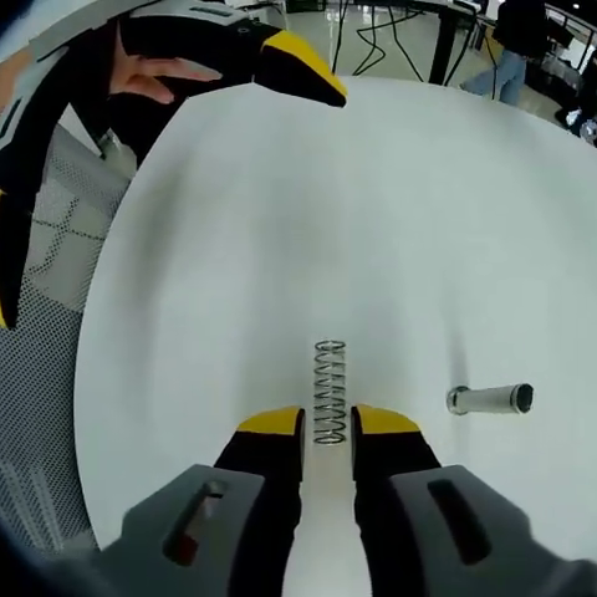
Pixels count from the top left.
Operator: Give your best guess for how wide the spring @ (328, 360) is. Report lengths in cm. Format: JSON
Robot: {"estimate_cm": 1.5}
